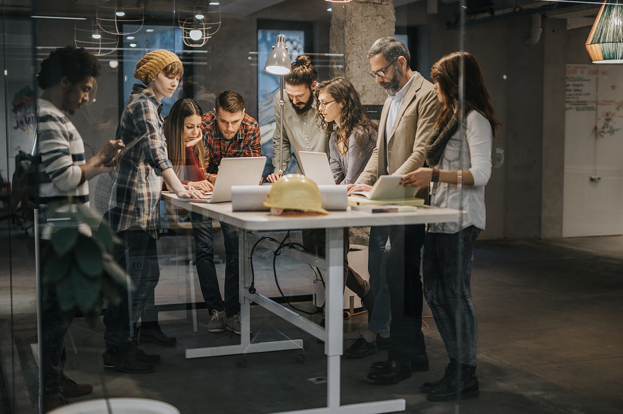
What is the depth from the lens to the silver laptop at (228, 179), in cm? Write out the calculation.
Edges: (202, 201), (266, 159)
True size across the line of sight ≈ 33.2 cm
Apparent size = √((266 - 202)² + (201 - 159)²) = 77 px
Focal length ≈ 690 px
Distance from the camera = focal length × true size / apparent size = 690 × 33.2 / 77 = 297.5 cm
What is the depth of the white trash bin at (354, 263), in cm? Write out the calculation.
Edges: (354, 244), (354, 308)
True size across the line of sight ≈ 31.7 cm
Apparent size = 308 - 244 = 64 px
Distance from the camera = focal length × true size / apparent size = 690 × 31.7 / 64 = 341.8 cm
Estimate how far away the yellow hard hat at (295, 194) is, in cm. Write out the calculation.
Edges: (263, 202), (321, 201)
True size across the line of sight ≈ 21.9 cm
Apparent size = √((321 - 263)² + (202 - 201)²) = 58 px
Distance from the camera = focal length × true size / apparent size = 690 × 21.9 / 58 = 260.5 cm
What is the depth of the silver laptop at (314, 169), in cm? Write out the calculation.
Edges: (298, 151), (335, 184)
True size across the line of sight ≈ 21.9 cm
Apparent size = √((335 - 298)² + (184 - 151)²) = 50 px
Distance from the camera = focal length × true size / apparent size = 690 × 21.9 / 50 = 302.2 cm
